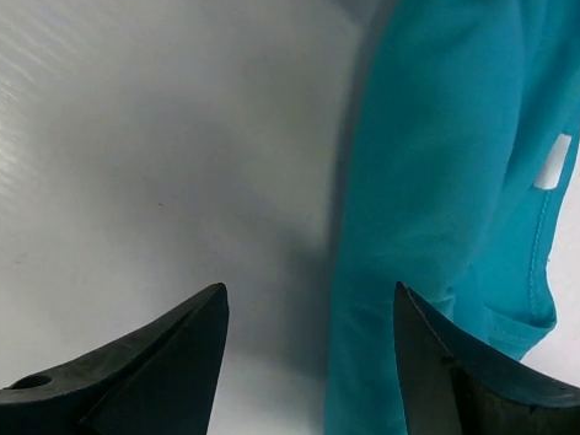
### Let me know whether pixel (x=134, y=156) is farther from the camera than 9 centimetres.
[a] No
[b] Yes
b

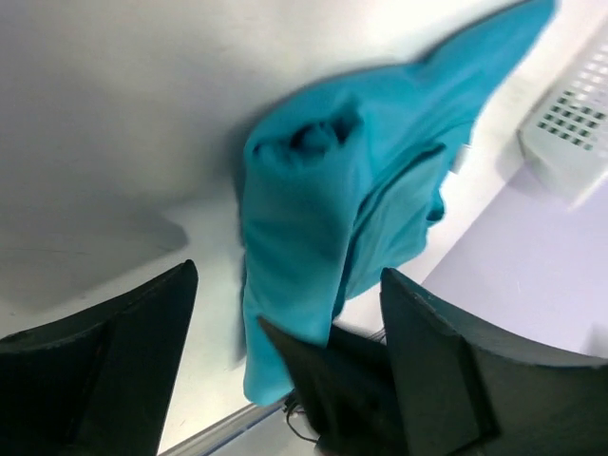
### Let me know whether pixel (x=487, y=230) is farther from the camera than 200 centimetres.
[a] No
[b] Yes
a

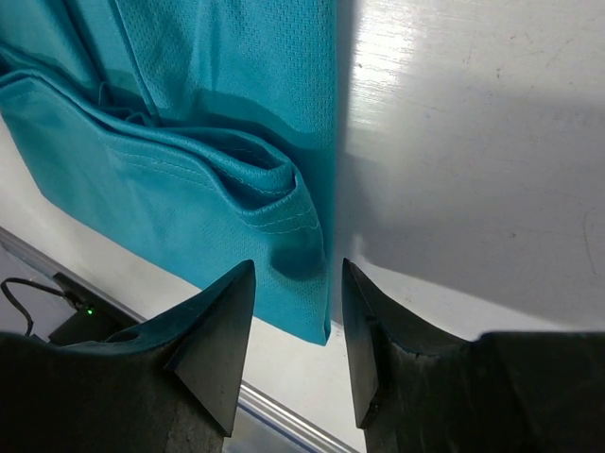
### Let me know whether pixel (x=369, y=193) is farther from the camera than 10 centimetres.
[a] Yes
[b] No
a

